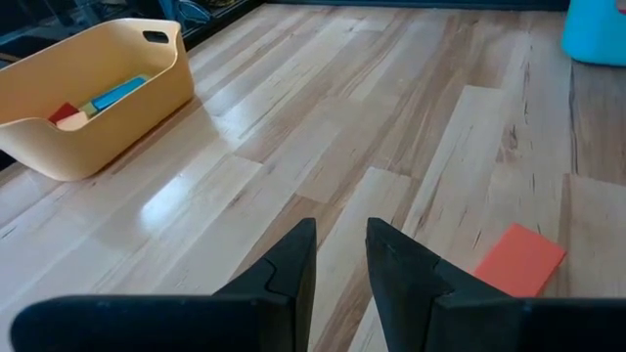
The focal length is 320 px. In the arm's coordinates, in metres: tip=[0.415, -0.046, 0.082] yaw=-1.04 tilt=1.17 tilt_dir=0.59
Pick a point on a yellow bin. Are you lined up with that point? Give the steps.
Yellow bin: at (98, 117)
Where the gripper would land if lowered vertically: (357, 334)
Error right in the picture ≈ -0.214 m
Error up in the picture ≈ 0.180 m
Picture right, in the arm's axes = (cos(yaw), sin(yaw)) = (cos(-1.04), sin(-1.04)) = (0.506, -0.862)
Picture up, in the arm's axes = (-sin(yaw), cos(yaw)) = (0.862, 0.506)
Move = error right * picture right + error up * picture up = -0.214 * (0.506, -0.862) + 0.180 * (0.862, 0.506) = (0.047, 0.276) m
Target = tip + move = (0.415, -0.046) + (0.047, 0.276) = (0.462, 0.230) m
Length of the move = sqrt(0.047^2 + 0.276^2) = 0.280 m
Lined up (within 0.02 m)? 0.280 >= 0.02, so no
